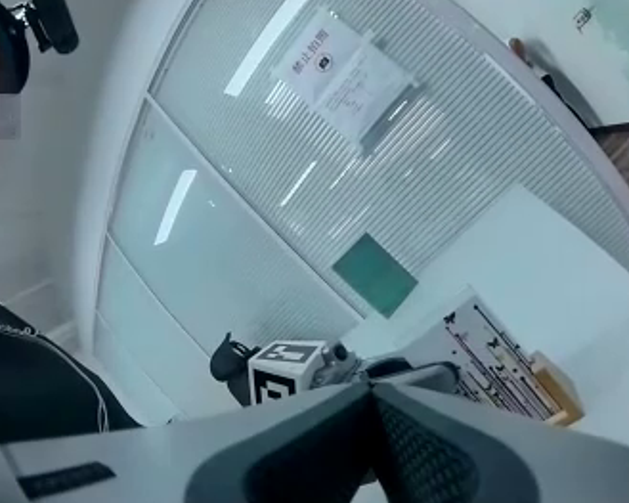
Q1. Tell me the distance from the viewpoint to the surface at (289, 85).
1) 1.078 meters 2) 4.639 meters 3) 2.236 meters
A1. 1

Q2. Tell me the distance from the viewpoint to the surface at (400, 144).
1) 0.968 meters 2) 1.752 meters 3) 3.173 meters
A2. 1

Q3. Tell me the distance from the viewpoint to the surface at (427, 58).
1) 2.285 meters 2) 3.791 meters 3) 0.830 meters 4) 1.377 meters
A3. 3

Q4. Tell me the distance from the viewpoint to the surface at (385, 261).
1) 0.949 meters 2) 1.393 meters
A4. 1

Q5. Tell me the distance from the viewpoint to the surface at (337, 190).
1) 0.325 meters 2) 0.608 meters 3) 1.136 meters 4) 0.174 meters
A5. 3

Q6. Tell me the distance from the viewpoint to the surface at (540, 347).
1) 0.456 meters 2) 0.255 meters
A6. 2

